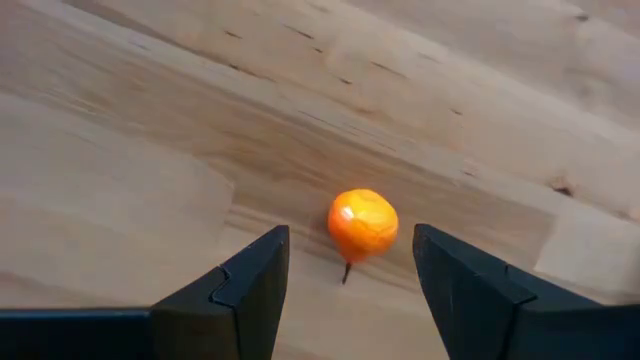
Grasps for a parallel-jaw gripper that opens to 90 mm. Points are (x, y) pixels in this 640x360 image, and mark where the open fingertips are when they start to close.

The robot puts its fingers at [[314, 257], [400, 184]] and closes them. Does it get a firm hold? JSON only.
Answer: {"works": true}

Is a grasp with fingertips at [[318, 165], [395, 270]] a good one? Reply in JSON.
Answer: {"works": true}

